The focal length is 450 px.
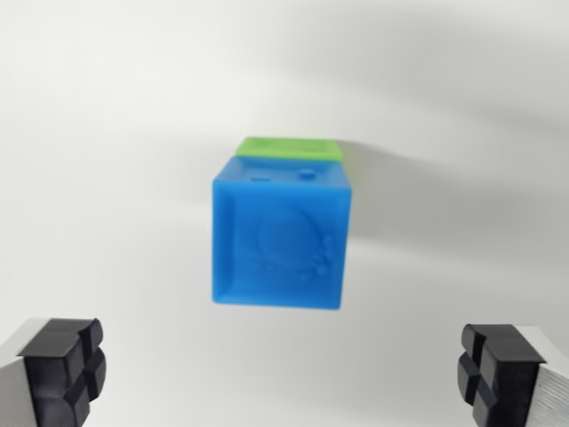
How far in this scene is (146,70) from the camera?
0.259 m

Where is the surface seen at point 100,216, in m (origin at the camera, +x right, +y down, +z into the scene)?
(-0.120, 0.001, 0.285)

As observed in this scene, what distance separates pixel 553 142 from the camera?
270 mm

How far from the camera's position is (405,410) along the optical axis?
327 millimetres

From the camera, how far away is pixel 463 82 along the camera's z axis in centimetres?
26.0

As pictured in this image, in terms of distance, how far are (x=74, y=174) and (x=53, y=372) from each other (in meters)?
0.214

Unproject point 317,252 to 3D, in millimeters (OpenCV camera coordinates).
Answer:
(10, 15, 179)

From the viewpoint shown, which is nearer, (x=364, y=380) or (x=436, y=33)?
(x=436, y=33)

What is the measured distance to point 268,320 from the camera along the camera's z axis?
30.6cm

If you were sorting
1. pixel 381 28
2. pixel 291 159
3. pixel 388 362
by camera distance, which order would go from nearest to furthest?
pixel 291 159 < pixel 381 28 < pixel 388 362

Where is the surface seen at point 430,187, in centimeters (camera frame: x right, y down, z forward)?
(8.6, -1.7, 27.8)

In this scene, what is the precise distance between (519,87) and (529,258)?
4.25 inches

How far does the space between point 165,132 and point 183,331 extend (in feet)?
0.443

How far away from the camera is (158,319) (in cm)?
30.7

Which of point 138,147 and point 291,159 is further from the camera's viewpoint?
point 138,147

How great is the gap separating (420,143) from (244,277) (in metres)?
0.147

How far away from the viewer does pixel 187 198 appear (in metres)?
0.281

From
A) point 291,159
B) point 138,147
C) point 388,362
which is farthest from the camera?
point 388,362

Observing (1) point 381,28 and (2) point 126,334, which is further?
(2) point 126,334

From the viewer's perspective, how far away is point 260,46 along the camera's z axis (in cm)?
25.5

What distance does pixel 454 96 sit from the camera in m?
0.262

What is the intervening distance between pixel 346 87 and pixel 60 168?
0.179m

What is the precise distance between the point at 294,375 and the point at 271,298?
6.17 inches
